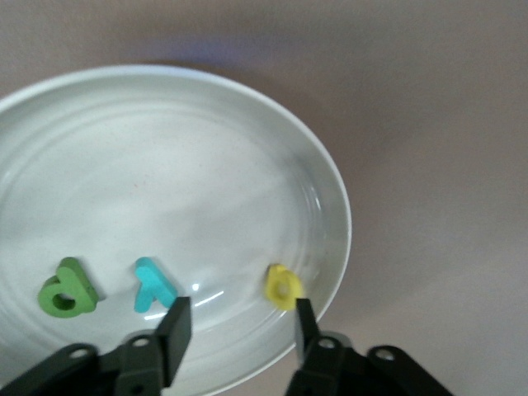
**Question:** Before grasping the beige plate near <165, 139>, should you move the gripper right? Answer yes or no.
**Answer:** no

